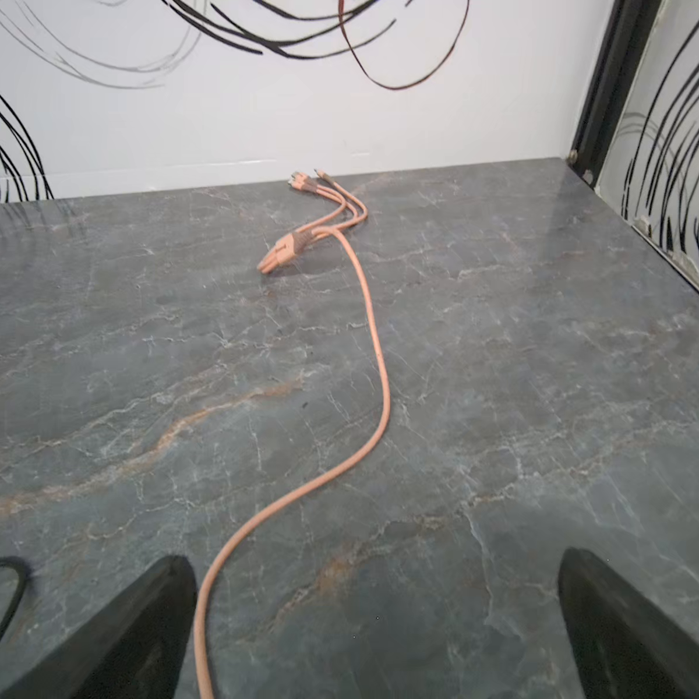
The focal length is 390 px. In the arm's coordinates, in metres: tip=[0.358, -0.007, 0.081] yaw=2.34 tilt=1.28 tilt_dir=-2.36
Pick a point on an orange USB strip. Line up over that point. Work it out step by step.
Orange USB strip: at (308, 234)
Spot straight below the gripper: (379, 645)
Offset right in the image ≈ -0.055 m
Offset up in the image ≈ 0.266 m
Image right, in the arm's axes = (cos(yaw), sin(yaw)) = (cos(2.34), sin(2.34)) = (-0.696, 0.718)
Image up, in the arm's axes = (-sin(yaw), cos(yaw)) = (-0.718, -0.696)
Move = offset right · image right + offset up · image up = -0.055 · (-0.696, 0.718) + 0.266 · (-0.718, -0.696) = (-0.153, -0.225) m
Target = tip + move = (0.358, -0.007) + (-0.153, -0.225) = (0.205, -0.232) m
Distance to move = √((-0.153)² + (-0.225)²) = 0.272 m
Already lined up (within 0.02 m)? 0.272 ≥ 0.02, so no
